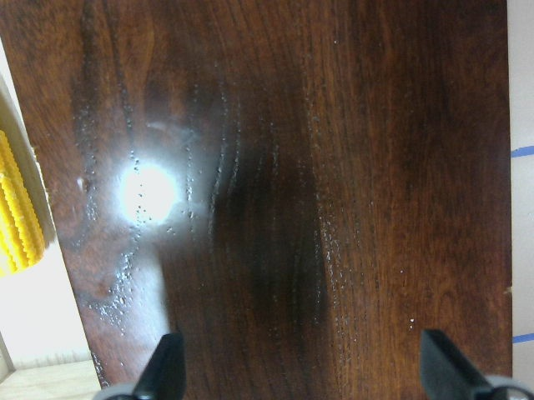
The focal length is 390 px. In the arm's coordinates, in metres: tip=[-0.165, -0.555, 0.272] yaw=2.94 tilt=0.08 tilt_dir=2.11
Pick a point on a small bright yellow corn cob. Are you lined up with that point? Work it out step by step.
Small bright yellow corn cob: at (21, 233)
Where the gripper would land: (284, 279)
Offset right in the image: about -0.179 m
Offset up in the image: about 0.020 m
Image right, in the arm's axes = (cos(yaw), sin(yaw)) = (cos(2.94), sin(2.94)) = (-0.980, 0.200)
Image up, in the arm's axes = (-sin(yaw), cos(yaw)) = (-0.200, -0.980)
Move = offset right * image right + offset up * image up = -0.179 * (-0.980, 0.200) + 0.020 * (-0.200, -0.980) = (0.171, -0.055) m
New position = tip + move = (-0.165, -0.555) + (0.171, -0.055) = (0.006, -0.610) m
Distance to move = sqrt(0.171^2 + (-0.055)^2) = 0.180 m
Lined up (within 0.02 m)? 0.180 >= 0.02, so no
